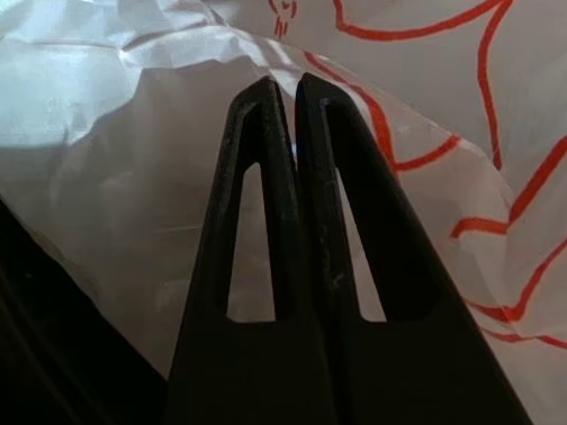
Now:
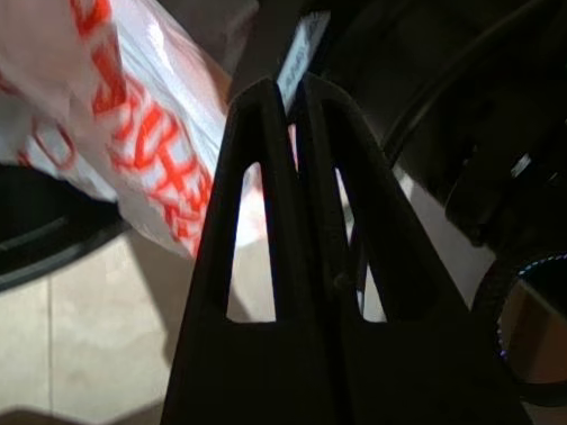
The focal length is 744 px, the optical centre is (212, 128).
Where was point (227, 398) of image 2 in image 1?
on the gripper
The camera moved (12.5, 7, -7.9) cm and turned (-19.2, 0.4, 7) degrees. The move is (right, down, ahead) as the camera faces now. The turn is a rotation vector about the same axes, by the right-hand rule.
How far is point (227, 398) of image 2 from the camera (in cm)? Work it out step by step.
Match in image 1: it moves with the camera, so can't triangulate
Depth ≈ 7.8 cm
